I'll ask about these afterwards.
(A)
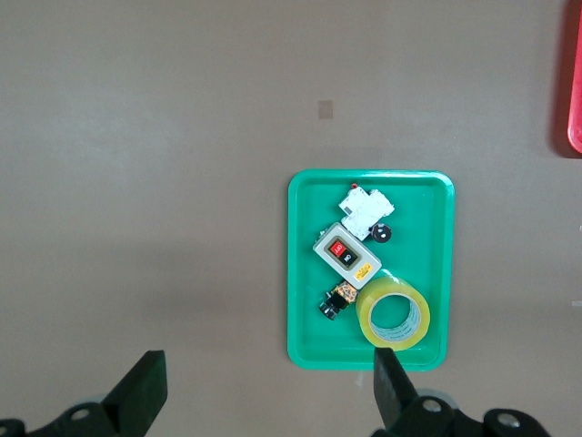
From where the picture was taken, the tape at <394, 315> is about 24 inches away.
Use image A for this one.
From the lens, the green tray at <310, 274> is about 24 inches away.
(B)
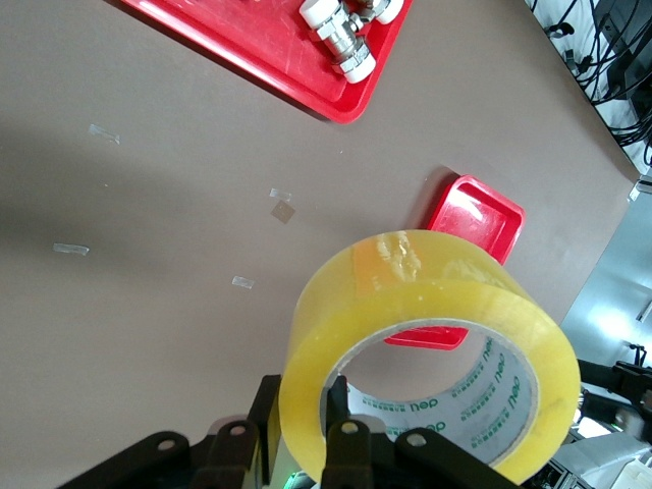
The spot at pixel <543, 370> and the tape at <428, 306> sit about 2 inches from each other.
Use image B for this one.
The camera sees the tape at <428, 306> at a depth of 5 inches.
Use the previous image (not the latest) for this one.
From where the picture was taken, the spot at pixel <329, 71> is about 22 inches away.
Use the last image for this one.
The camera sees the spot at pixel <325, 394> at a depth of 6 inches.
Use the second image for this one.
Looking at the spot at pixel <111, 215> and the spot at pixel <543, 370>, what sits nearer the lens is the spot at pixel <543, 370>.
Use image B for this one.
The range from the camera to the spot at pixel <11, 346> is 17 inches.
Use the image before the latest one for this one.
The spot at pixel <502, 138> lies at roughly 22 inches from the camera.
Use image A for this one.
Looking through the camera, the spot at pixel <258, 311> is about 24 inches away.
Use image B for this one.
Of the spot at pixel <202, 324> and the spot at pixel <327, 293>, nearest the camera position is the spot at pixel <327, 293>.
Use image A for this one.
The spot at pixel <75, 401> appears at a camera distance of 25 inches.
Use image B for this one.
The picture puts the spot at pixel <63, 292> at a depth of 17 inches.
